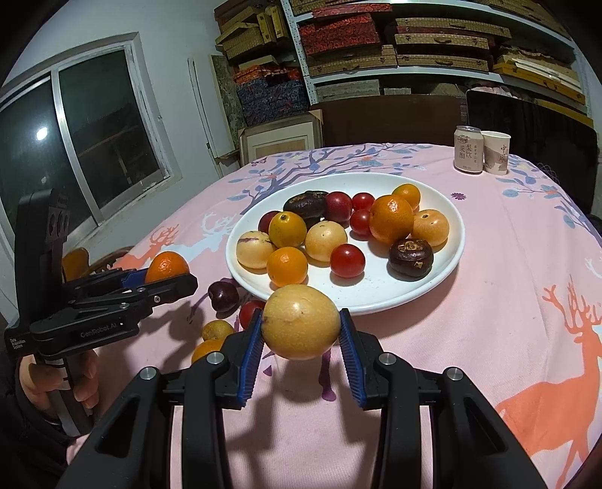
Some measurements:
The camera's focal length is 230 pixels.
Is point (386, 127) more than 2000 mm from where the picture was taken?
no
Is the tree near (283, 178) more than 350 mm from where the picture was taken?
yes
Is point (437, 246) more than 300 mm from where the picture was taken?
no
Is point (349, 344) more than 40 mm from where the picture was taken?
yes
Is point (136, 293) more than 60 mm from where the picture was taken?
yes
